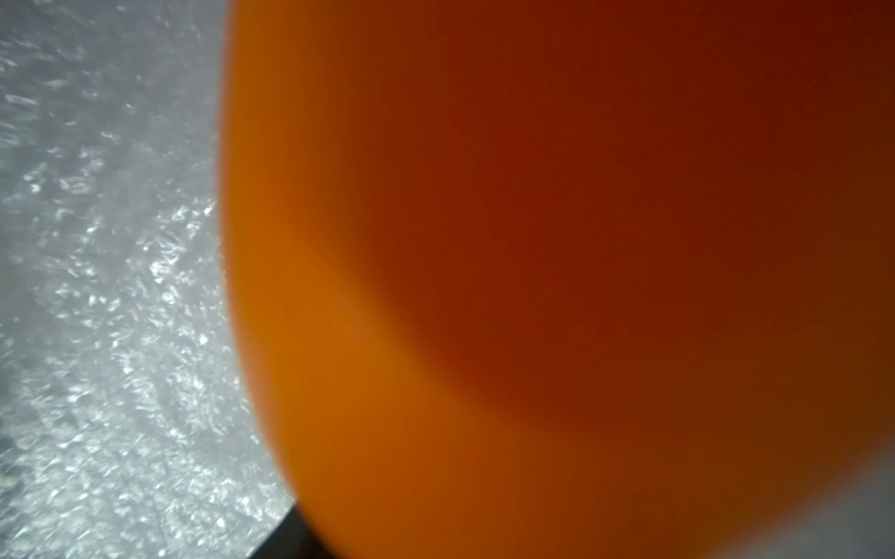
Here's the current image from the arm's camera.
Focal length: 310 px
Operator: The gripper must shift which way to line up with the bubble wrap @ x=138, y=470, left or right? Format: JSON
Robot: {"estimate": "left"}
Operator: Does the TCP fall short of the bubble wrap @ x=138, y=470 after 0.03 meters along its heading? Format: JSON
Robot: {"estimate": false}
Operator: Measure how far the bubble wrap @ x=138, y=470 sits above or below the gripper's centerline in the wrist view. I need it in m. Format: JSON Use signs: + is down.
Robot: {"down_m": 0.037}
